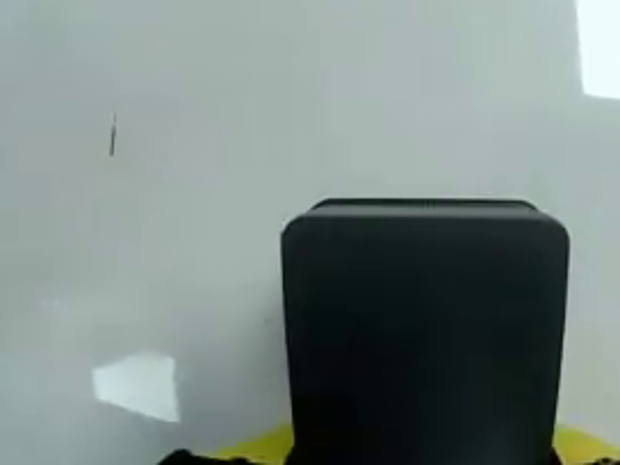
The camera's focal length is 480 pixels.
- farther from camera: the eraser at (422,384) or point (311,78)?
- point (311,78)
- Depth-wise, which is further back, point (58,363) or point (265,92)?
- point (58,363)
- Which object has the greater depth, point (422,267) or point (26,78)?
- point (26,78)
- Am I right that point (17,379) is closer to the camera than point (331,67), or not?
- no
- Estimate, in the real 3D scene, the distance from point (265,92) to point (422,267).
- around 104 millimetres
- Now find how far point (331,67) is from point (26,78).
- around 152 millimetres
